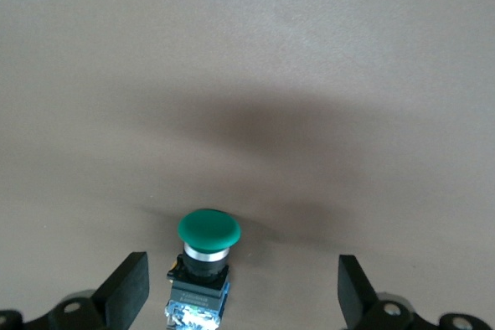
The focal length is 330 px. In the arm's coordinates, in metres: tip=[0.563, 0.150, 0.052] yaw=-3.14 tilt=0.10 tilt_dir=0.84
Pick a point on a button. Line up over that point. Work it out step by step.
Button: at (207, 244)
Where the gripper would land: (256, 216)
Error right in the picture ≈ -0.026 m
Error up in the picture ≈ -0.004 m
Picture right, in the arm's axes = (cos(yaw), sin(yaw)) = (cos(-3.14), sin(-3.14)) = (-1.000, -0.002)
Picture up, in the arm's axes = (-sin(yaw), cos(yaw)) = (0.002, -1.000)
Move = error right × picture right + error up × picture up = -0.026 × (-1.000, -0.002) + (-0.004) × (0.002, -1.000) = (0.026, 0.004) m
Goal = tip + move = (0.563, 0.150) + (0.026, 0.004) = (0.589, 0.154) m
Length of the move = √(0.026² + 0.004²) = 0.026 m
Lined up already (within 0.02 m)? 0.026 ≥ 0.02, so no
